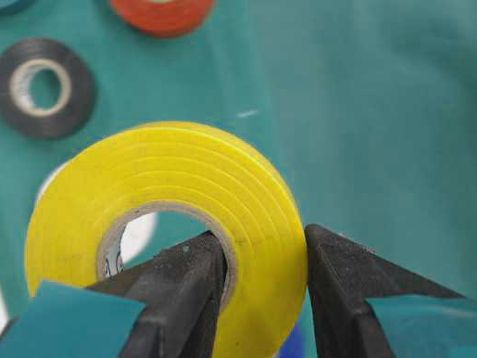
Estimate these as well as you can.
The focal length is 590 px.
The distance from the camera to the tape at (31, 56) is 39.4 cm.
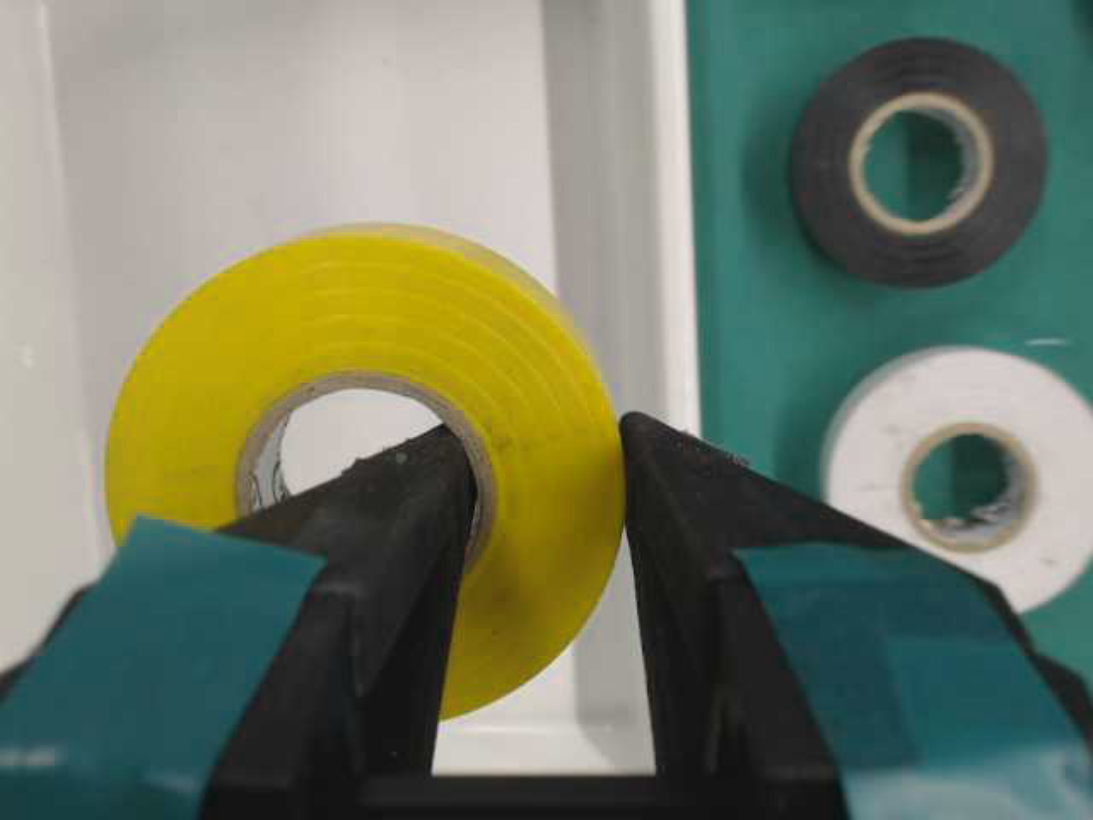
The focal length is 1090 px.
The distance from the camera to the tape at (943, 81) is 29.2 cm.
